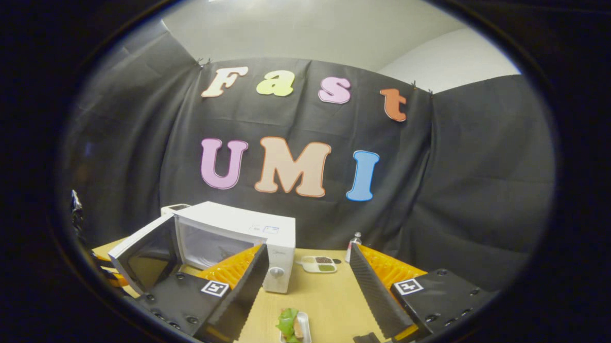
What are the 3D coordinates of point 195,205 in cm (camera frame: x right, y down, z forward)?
(-44.7, 15.3, 54.6)

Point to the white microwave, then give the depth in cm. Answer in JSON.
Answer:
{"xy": [268, 230], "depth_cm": 49.3}

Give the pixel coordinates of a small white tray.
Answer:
[305, 325]

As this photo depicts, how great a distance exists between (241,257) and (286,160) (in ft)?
2.412

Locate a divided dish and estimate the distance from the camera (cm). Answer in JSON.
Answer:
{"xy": [316, 264], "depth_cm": 65.3}

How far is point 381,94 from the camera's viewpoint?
89.9cm

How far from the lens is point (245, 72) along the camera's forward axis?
2.728 feet

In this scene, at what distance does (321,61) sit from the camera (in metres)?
0.892

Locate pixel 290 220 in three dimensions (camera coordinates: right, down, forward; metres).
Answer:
(-0.063, 0.224, 0.633)

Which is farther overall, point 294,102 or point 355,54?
point 355,54

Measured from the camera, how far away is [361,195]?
0.865m

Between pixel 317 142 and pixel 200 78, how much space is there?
0.982m

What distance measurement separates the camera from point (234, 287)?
0.069 metres

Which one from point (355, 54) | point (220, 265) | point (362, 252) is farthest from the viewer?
point (355, 54)

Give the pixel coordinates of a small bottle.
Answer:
(354, 244)

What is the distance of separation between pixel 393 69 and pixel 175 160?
8.437 feet

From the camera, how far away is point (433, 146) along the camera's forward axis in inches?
33.04

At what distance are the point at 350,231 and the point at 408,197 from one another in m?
0.449

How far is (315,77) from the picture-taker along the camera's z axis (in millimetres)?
875

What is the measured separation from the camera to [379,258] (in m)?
0.107

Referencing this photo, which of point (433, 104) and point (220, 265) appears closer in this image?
point (220, 265)
